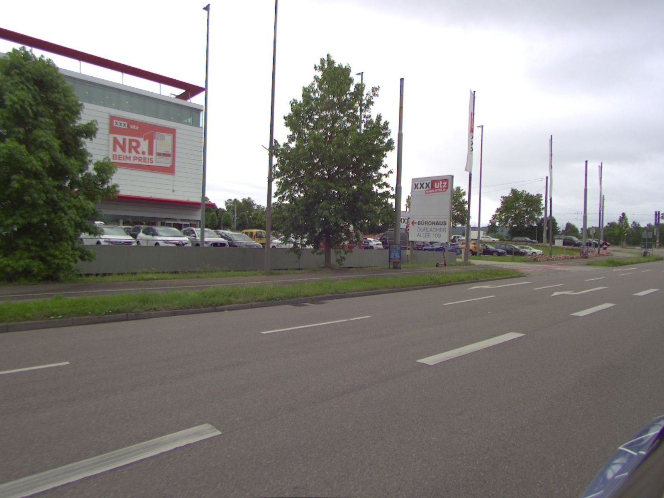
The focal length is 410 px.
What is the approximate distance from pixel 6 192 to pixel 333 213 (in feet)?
39.4

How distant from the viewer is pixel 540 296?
12.9 m

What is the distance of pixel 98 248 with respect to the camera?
18111 mm

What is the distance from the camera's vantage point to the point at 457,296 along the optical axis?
1294 cm

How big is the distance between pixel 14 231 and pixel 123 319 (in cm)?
580

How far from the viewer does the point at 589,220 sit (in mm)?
44631

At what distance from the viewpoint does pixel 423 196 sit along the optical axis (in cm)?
2843

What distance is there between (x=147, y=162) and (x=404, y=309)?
70425mm

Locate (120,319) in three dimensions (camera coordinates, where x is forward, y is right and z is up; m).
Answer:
(8.09, -4.31, -1.38)

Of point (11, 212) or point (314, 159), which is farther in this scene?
point (314, 159)

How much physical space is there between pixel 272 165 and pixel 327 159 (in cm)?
257

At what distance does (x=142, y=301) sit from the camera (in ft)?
28.9

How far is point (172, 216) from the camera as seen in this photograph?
240 feet

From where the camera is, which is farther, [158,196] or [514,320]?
[158,196]

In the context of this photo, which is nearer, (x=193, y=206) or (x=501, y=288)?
(x=501, y=288)

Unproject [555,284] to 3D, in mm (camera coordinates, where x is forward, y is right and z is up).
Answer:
(16880, 8715, -1335)

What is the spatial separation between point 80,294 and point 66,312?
218 cm

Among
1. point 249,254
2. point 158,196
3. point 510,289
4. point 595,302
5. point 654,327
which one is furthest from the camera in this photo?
point 158,196

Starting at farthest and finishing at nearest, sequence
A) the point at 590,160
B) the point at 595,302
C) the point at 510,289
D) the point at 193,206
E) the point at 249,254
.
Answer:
the point at 193,206
the point at 590,160
the point at 249,254
the point at 510,289
the point at 595,302

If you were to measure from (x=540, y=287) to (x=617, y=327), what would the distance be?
26.8ft

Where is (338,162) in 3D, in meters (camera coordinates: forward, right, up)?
(18.78, 0.29, 3.81)

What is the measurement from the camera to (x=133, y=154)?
223 ft

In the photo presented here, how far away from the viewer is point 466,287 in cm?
1577
